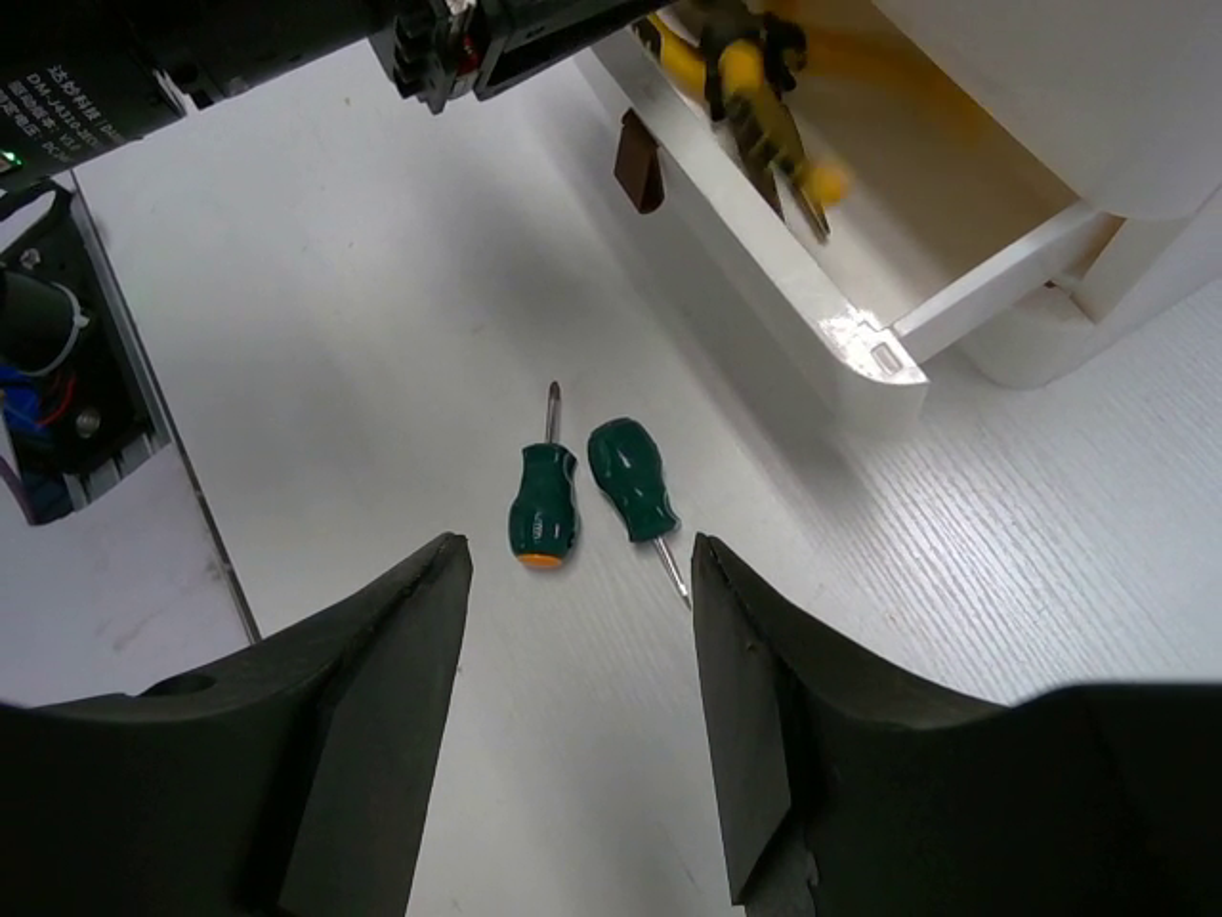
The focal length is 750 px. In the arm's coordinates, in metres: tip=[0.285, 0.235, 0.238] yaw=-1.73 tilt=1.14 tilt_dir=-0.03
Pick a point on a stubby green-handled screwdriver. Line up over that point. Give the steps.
Stubby green-handled screwdriver: at (625, 459)
Spot straight below the gripper: (729, 610)
Error right in the picture ~ -0.043 m
Error up in the picture ~ 0.069 m
Picture right, in the arm's axes = (cos(yaw), sin(yaw)) = (cos(-1.73), sin(-1.73)) = (-0.159, -0.987)
Picture up, in the arm's axes = (-sin(yaw), cos(yaw)) = (0.987, -0.159)
Move = error right * picture right + error up * picture up = -0.043 * (-0.159, -0.987) + 0.069 * (0.987, -0.159) = (0.075, 0.031) m
Target = tip + move = (0.285, 0.235) + (0.075, 0.031) = (0.360, 0.266) m
Length of the move = sqrt(0.075**2 + 0.031**2) = 0.081 m
Lined up already (within 0.02 m)? 0.081 >= 0.02, so no
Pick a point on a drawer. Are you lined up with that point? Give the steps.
Drawer: at (951, 224)
Spot straight below the gripper: (729, 610)
Error right in the picture ~ 0.099 m
Error up in the picture ~ 0.133 m
Picture right, in the arm's axes = (cos(yaw), sin(yaw)) = (cos(-1.73), sin(-1.73)) = (-0.159, -0.987)
Picture up, in the arm's axes = (-sin(yaw), cos(yaw)) = (0.987, -0.159)
Move = error right * picture right + error up * picture up = 0.099 * (-0.159, -0.987) + 0.133 * (0.987, -0.159) = (0.116, -0.119) m
Target = tip + move = (0.285, 0.235) + (0.116, -0.119) = (0.401, 0.116) m
Length of the move = sqrt(0.116**2 + (-0.119)**2) = 0.166 m
Lined up (within 0.02 m)? 0.166 >= 0.02, so no
